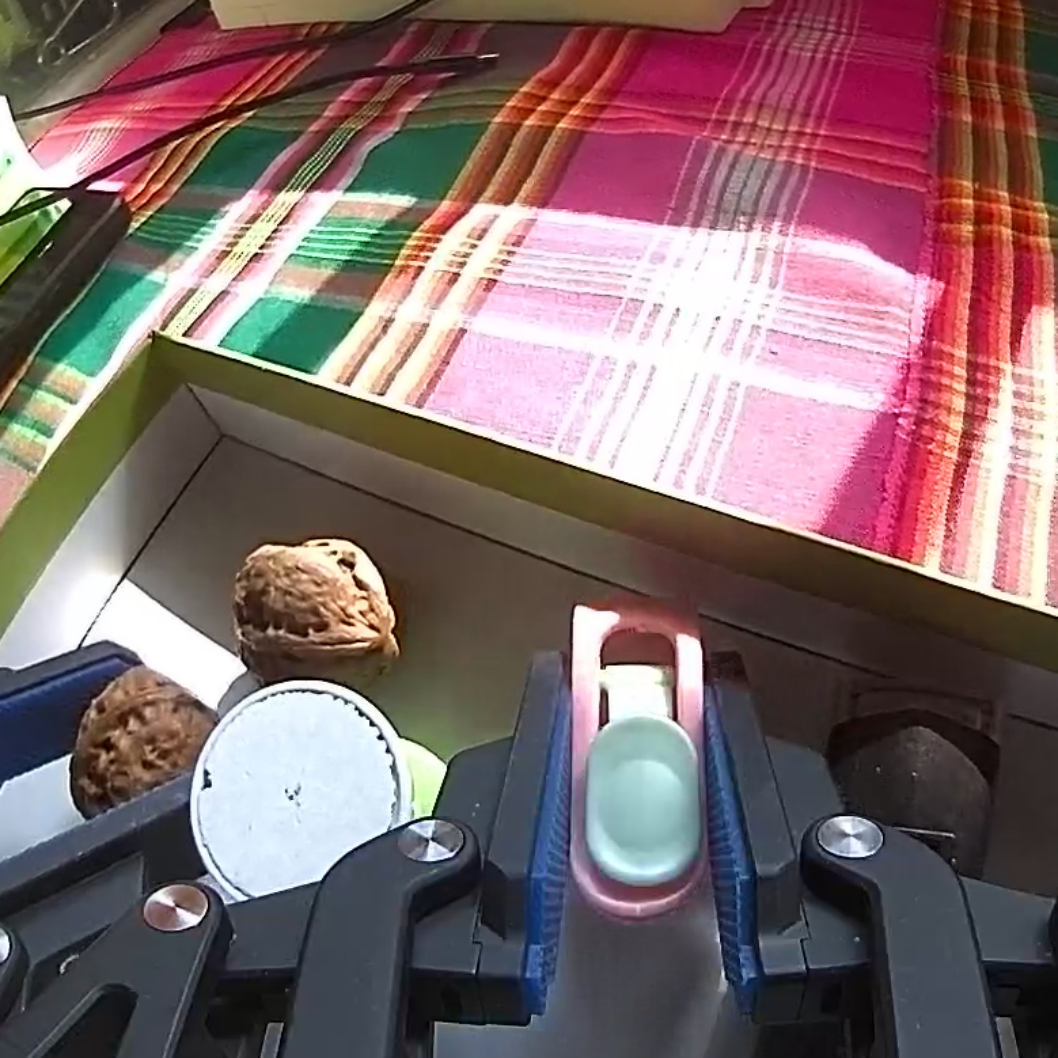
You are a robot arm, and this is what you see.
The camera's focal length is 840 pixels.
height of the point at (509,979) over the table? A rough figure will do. It's 5 cm up.
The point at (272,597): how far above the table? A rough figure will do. Its height is 3 cm.
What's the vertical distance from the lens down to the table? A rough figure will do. The camera is at 13 cm.
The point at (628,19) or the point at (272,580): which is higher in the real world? It's the point at (272,580).
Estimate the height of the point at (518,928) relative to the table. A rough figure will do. Its height is 5 cm.
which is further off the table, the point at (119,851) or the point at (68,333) The point at (119,851) is higher.
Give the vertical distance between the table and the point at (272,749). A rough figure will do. It's 3 cm up.
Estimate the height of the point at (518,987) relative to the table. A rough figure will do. Its height is 5 cm.
